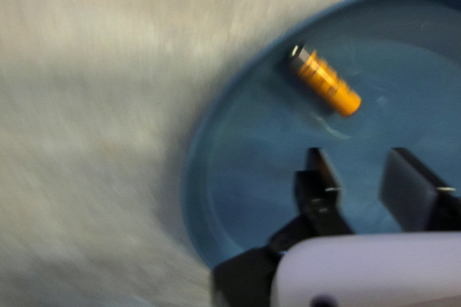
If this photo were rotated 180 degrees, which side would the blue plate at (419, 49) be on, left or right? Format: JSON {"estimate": "left"}
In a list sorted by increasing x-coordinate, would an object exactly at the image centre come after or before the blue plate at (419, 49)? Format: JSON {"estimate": "before"}
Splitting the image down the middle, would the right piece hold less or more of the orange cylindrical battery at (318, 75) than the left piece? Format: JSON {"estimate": "more"}
